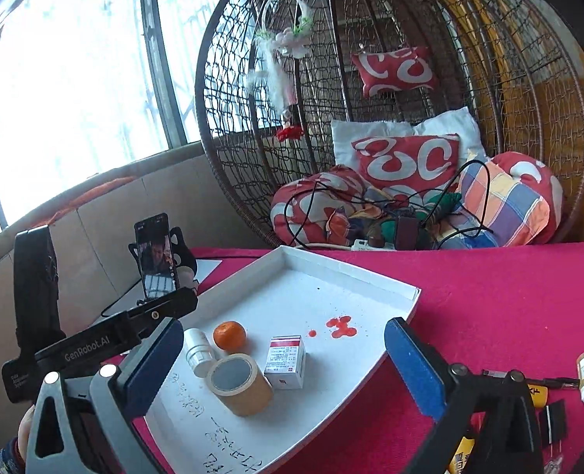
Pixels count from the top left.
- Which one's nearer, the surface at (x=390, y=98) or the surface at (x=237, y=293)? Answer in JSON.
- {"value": "surface at (x=237, y=293)"}
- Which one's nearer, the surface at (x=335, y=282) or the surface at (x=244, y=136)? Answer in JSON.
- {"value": "surface at (x=335, y=282)"}
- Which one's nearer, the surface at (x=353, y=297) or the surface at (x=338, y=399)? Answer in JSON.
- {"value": "surface at (x=338, y=399)"}
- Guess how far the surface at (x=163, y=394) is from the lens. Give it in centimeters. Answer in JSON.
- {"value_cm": 21.3}
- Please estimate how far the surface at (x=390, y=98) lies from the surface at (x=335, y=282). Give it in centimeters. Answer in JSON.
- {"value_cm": 83.7}
